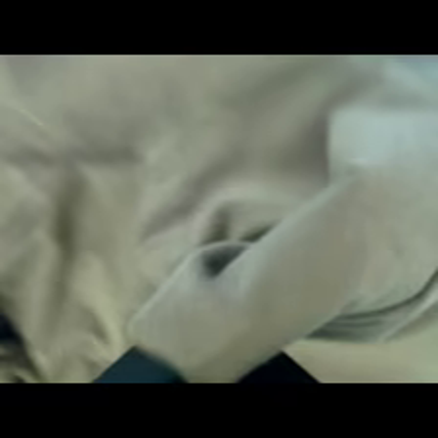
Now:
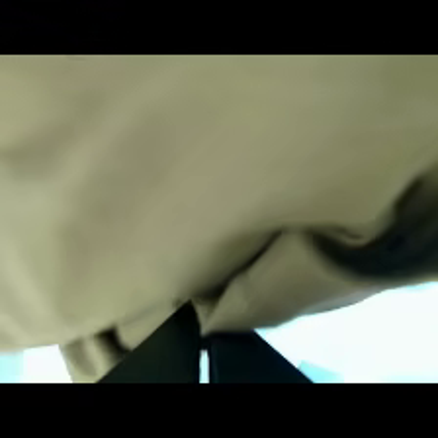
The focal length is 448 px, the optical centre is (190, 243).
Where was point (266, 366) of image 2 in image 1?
on the gripper
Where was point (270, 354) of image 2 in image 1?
on the gripper
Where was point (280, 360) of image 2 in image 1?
on the gripper
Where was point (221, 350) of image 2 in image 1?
on the gripper
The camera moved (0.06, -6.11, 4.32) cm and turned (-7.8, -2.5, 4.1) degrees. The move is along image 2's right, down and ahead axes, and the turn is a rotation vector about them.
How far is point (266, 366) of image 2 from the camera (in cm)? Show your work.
Match in image 1: it moves with the camera, so can't triangulate
Depth by eye ≈ 13.0 cm
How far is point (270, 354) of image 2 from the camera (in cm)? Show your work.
Match in image 1: it moves with the camera, so can't triangulate
Depth by eye ≈ 13.6 cm
